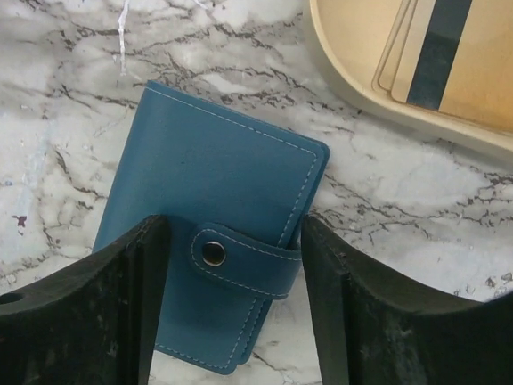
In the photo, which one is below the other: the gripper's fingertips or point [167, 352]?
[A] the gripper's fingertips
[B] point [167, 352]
[B]
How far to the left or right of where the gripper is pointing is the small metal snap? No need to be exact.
Left: 7mm
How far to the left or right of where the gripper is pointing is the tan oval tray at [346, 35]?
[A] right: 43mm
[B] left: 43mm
[A]
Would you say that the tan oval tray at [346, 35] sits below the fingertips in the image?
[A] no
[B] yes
[A]
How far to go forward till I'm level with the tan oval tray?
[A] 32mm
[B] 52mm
[B]
